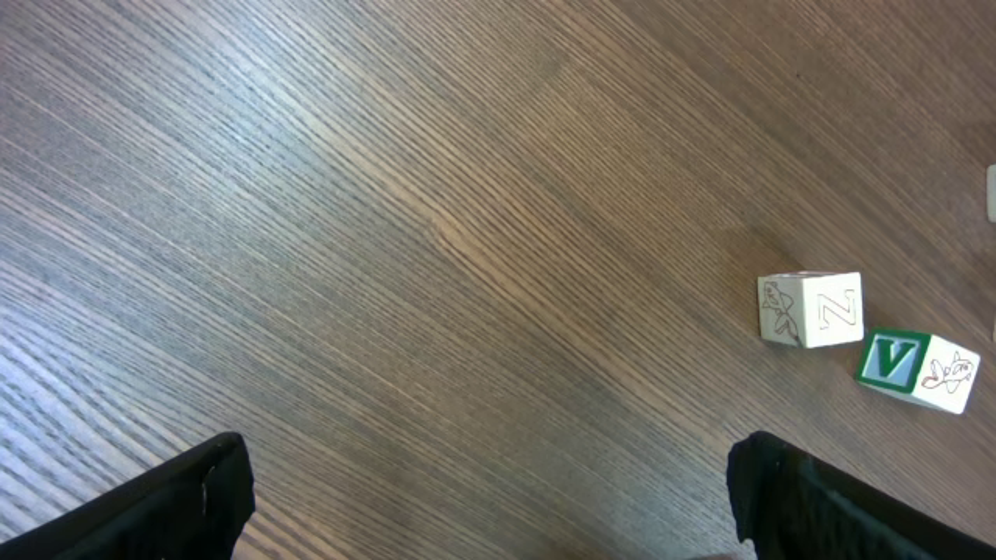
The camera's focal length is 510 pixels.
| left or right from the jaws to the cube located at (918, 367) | Right |
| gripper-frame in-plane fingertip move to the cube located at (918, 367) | 18.8 cm to the right and 6.1 cm down |
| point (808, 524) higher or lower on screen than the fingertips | Lower |
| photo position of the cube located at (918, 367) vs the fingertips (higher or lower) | Higher |
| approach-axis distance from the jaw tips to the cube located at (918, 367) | 11.4 cm |
